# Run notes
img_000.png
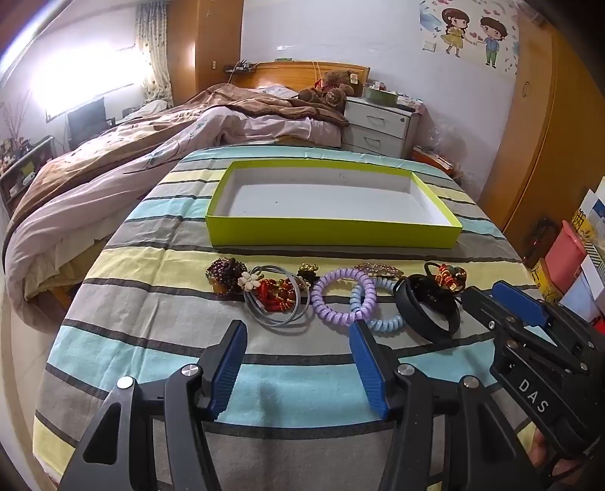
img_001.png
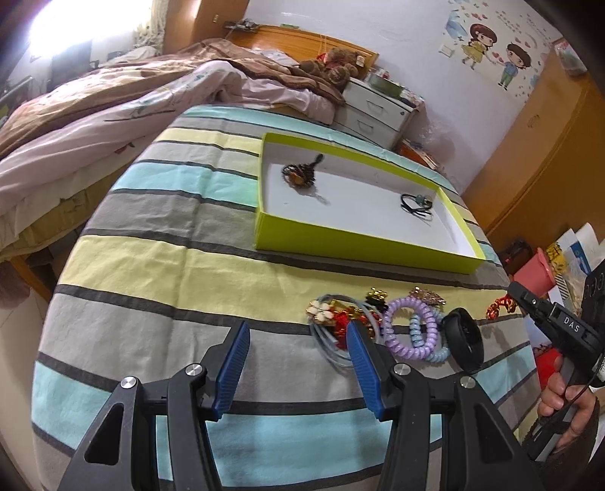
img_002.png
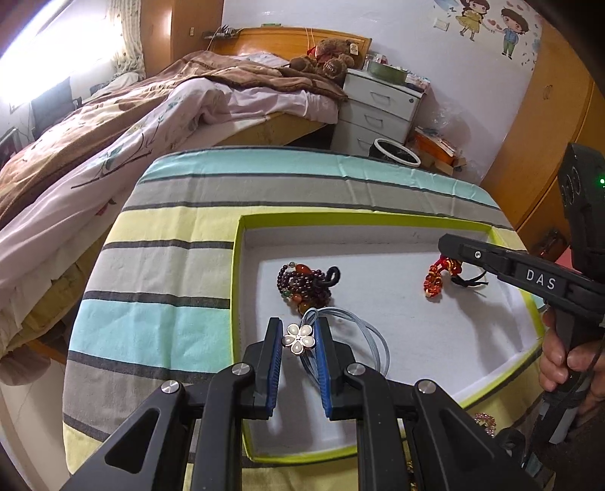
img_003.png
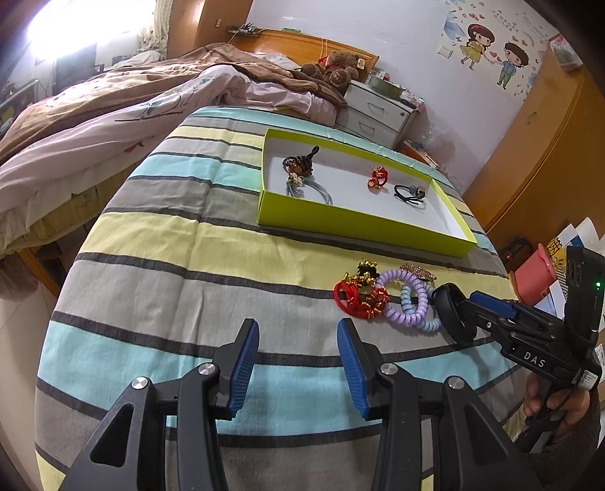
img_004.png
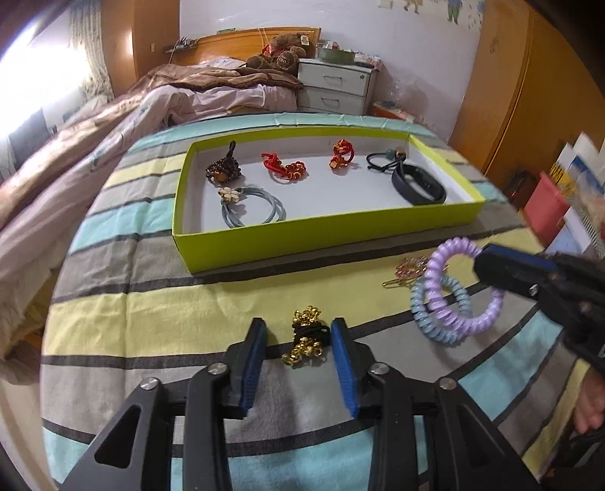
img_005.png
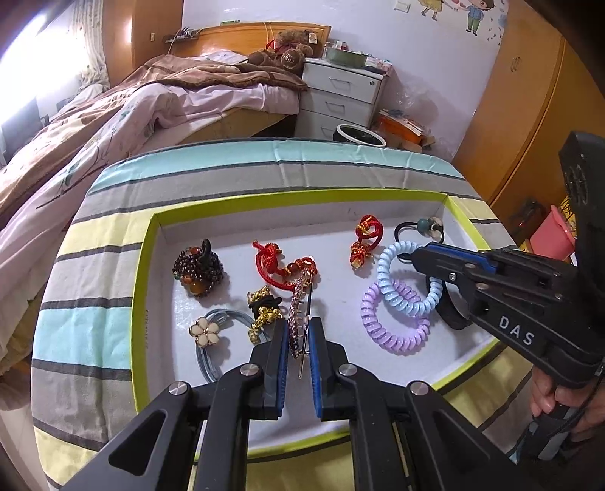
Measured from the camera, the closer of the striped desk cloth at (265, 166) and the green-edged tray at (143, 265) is the green-edged tray.
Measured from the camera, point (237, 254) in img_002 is 14 cm away.
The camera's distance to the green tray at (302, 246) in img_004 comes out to 15 cm.
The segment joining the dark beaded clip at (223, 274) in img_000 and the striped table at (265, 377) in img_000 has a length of 8 cm.
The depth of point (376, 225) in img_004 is 16 cm.
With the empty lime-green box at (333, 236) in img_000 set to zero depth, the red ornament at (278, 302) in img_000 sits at -4 cm.
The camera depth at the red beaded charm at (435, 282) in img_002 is 17 cm.
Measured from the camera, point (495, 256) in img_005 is 12 cm away.
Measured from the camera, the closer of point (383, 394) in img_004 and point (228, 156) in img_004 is point (383, 394) in img_004.
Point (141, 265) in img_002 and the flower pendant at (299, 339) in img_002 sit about 13 cm from each other.
